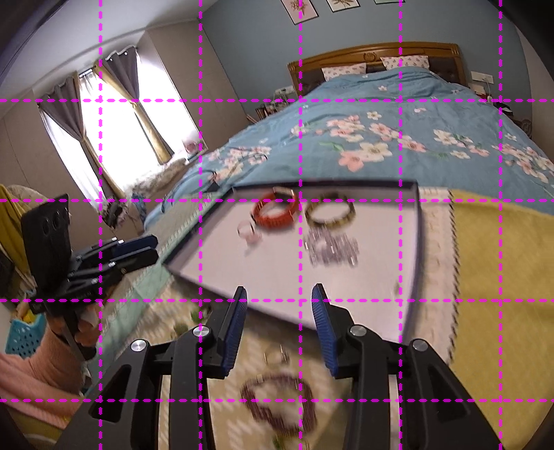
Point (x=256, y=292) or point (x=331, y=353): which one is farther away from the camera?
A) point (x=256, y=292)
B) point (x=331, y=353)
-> A
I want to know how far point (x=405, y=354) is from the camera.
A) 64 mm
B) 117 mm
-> A
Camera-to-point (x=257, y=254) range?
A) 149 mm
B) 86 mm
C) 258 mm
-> C
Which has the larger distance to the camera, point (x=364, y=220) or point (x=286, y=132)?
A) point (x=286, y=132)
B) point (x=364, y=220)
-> A
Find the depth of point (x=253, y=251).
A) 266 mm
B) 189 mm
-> A
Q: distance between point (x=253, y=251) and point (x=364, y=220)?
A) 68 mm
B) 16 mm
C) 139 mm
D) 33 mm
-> C
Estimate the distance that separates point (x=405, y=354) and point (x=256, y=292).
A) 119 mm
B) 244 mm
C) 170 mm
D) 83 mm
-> C
